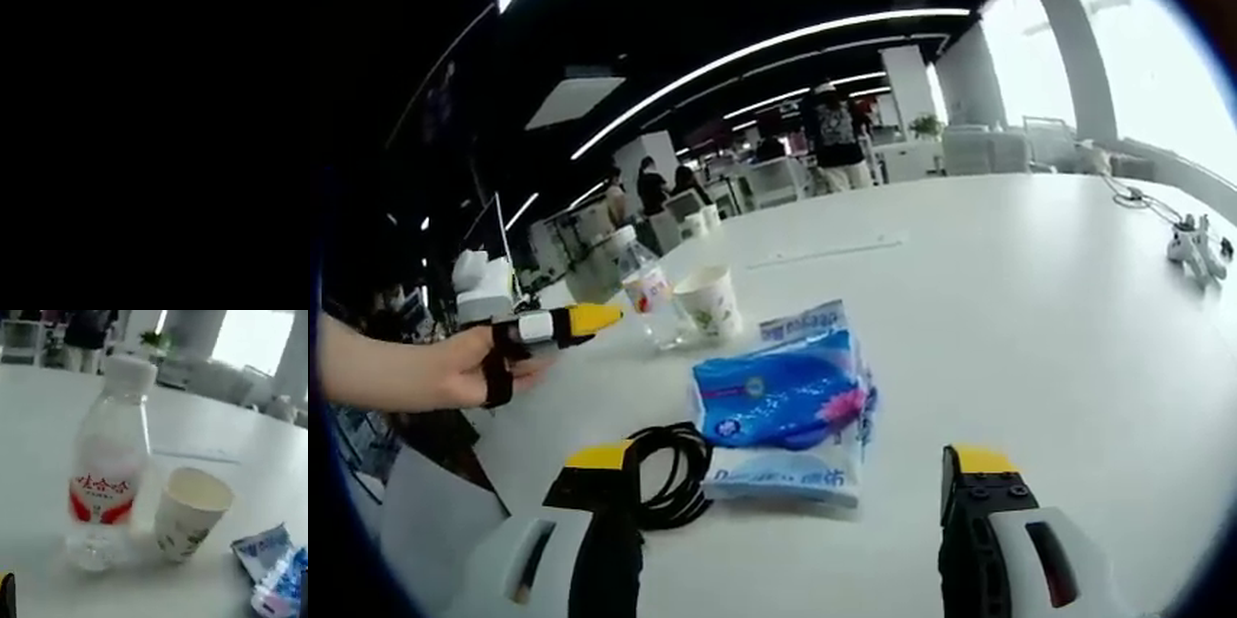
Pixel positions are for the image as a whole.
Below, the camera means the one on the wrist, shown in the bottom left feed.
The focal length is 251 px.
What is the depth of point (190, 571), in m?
0.240
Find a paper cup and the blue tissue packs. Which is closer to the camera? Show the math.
Paper cup: at (190, 513), depth ≈ 20.3 cm
Blue tissue packs: at (280, 573), depth ≈ 23.3 cm
Comparison: 20.3 < 23.3
Answer: paper cup
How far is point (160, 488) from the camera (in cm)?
35.7
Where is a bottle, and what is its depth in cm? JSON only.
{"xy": [105, 472], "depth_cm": 15.6}
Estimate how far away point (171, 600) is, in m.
0.204
